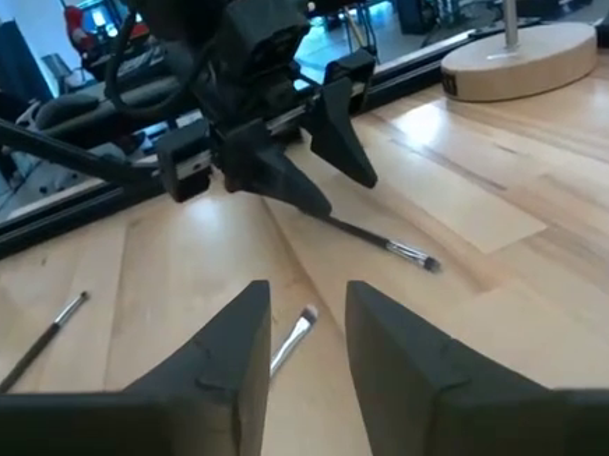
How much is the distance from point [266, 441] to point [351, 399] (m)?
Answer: About 0.041 metres apart.
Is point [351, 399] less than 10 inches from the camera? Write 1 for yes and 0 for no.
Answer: 1
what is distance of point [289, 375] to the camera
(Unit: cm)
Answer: Close to 22.5 centimetres.
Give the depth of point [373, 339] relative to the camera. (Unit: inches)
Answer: Maybe 3.4 inches.
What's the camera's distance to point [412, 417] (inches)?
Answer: Its depth is about 2.8 inches.
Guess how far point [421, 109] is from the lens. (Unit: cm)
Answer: Roughly 48.7 centimetres from the viewpoint.
